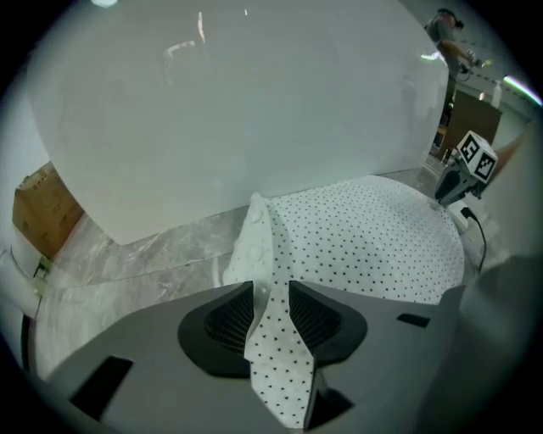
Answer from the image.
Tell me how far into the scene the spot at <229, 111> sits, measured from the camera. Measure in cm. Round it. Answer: Somewhere near 15 cm.
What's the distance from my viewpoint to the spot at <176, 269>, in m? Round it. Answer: Maybe 0.20 m.
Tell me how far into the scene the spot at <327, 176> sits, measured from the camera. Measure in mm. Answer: 297 mm.
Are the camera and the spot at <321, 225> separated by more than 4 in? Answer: Yes
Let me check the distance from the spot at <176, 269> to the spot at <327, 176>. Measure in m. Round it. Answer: Looks like 0.39 m.
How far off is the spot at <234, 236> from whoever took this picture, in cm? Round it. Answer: It's 23 cm away.
